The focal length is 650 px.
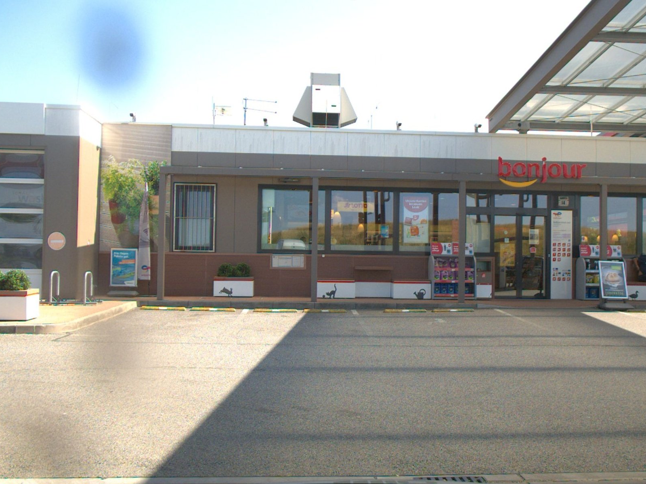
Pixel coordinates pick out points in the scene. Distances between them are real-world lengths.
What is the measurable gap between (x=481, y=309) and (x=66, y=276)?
32.1 feet

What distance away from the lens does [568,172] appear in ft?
53.3

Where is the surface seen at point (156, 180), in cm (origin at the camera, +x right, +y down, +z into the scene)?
(-440, -154, 1740)

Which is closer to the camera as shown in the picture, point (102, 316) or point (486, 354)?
point (486, 354)

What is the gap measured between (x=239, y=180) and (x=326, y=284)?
3.54m

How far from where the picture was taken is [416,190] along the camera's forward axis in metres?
17.7

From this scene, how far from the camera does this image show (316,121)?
20.2 metres

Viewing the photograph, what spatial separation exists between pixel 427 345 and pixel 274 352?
2.48 meters

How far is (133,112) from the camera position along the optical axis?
57.2 feet

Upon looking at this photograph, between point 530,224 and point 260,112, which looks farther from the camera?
point 530,224

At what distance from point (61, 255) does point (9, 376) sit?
8358 millimetres

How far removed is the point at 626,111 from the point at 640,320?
19.1 feet

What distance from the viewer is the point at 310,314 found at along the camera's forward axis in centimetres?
1464

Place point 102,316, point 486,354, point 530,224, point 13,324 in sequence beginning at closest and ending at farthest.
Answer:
point 486,354
point 13,324
point 102,316
point 530,224

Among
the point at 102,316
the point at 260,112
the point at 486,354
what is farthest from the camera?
the point at 260,112

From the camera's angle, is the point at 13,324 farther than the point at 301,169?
No

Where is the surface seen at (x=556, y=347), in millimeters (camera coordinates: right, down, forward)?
(3640, 1576, 10032)

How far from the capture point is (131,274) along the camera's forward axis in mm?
16828

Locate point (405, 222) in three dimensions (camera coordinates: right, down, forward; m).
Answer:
(2.31, -0.53, 18.01)

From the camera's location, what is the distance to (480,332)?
11.7m

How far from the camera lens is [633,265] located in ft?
58.7

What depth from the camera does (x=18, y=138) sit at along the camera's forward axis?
50.9 ft

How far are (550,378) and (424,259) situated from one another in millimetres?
9970
